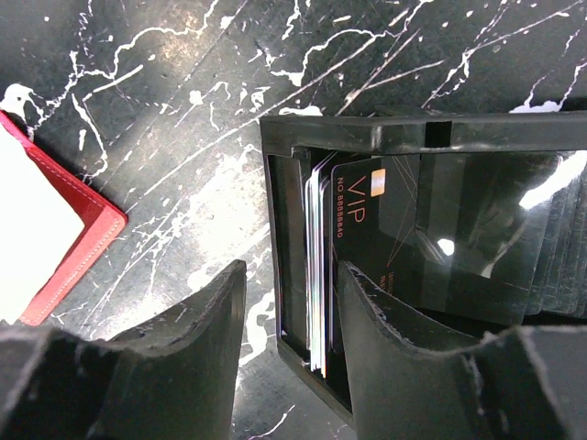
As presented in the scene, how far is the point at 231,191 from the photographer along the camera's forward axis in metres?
0.19

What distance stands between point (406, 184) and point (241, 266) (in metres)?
0.09

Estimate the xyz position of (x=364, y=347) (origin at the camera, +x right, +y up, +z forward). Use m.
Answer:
(0.016, -0.030, 0.087)

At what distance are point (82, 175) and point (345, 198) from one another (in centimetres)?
14.3

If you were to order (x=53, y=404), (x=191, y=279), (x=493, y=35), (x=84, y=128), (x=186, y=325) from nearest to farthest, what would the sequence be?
(x=53, y=404) → (x=186, y=325) → (x=493, y=35) → (x=84, y=128) → (x=191, y=279)

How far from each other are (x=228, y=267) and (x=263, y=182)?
62 millimetres

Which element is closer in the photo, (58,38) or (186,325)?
(186,325)

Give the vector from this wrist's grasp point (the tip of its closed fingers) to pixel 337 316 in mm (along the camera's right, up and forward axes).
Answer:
(19, -20, 4)

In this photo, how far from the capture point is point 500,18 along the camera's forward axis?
0.15m

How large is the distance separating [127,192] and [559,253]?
0.22 metres

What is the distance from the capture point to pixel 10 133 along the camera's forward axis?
18.0 cm

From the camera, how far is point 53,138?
0.602 feet

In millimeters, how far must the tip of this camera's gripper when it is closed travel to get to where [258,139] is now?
69

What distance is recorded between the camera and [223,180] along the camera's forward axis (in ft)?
0.61

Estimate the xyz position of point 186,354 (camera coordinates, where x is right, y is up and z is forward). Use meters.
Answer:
(-0.020, -0.023, 0.063)

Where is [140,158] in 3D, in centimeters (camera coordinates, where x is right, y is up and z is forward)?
(-8.1, 3.4, 18.4)

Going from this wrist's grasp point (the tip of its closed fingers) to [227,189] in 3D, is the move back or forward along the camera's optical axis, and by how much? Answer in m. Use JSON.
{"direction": "forward", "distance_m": 0.038}

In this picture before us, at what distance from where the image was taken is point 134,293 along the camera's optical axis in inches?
8.43

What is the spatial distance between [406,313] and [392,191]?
0.08m

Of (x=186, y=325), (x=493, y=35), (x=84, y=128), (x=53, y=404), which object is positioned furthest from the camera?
(x=84, y=128)

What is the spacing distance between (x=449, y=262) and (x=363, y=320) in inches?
4.69

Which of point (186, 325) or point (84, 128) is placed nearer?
point (186, 325)

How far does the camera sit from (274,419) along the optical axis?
243 millimetres

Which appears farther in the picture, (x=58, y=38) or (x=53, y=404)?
(x=58, y=38)

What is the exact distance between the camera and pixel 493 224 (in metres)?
0.18

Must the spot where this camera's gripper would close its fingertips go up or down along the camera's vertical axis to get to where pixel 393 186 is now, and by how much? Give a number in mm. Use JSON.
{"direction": "up", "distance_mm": 36}

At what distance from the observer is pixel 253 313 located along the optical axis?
213 millimetres
